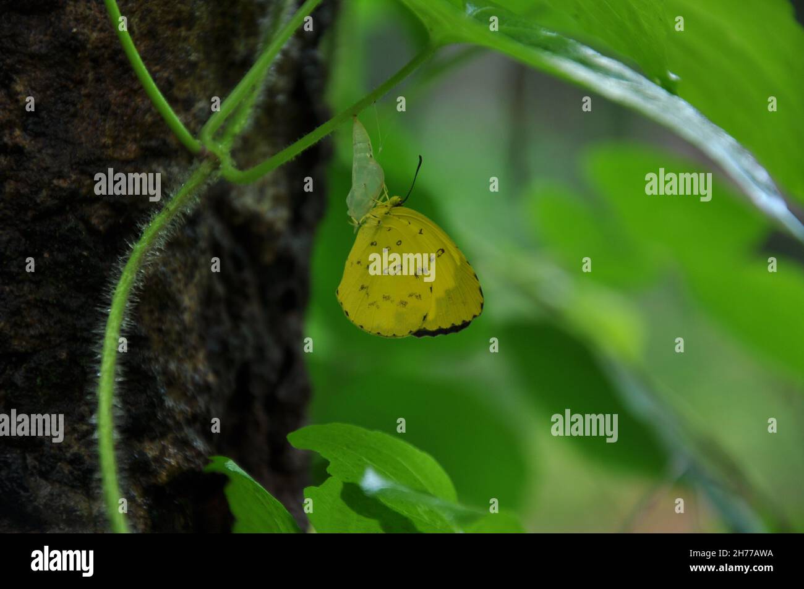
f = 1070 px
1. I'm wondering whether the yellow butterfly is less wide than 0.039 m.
Yep.
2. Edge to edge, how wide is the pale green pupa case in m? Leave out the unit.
0.006
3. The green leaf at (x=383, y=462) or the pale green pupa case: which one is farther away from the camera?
pale green pupa case
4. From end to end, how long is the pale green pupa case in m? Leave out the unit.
0.019
